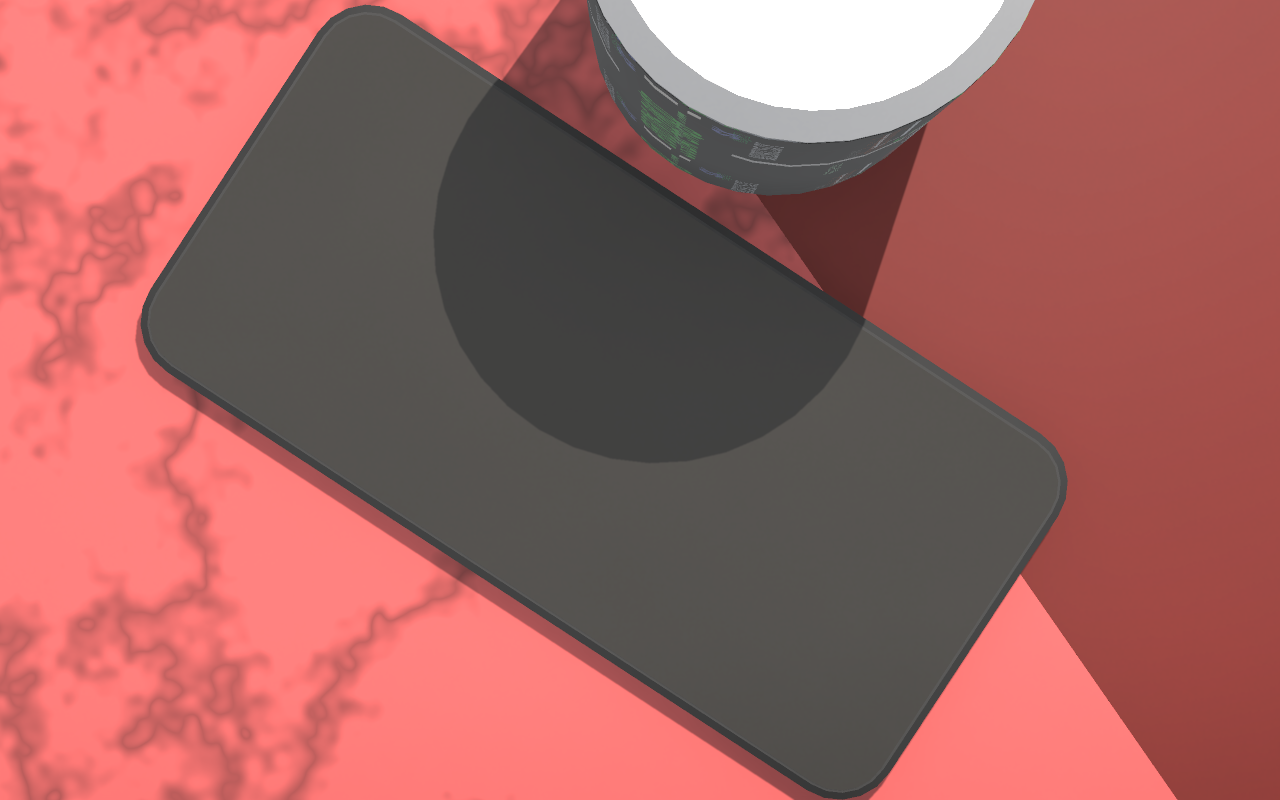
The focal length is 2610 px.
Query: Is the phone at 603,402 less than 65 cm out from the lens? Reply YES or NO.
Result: YES
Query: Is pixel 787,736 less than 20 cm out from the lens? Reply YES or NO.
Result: NO
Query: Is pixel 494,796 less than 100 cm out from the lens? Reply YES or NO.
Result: YES
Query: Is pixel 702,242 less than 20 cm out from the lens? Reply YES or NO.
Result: NO
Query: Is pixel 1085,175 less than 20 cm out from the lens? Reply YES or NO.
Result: NO
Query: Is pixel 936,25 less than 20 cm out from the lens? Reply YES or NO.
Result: NO
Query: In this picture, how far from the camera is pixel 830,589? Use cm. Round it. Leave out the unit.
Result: 47
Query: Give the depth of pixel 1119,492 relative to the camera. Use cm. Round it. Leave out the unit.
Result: 48
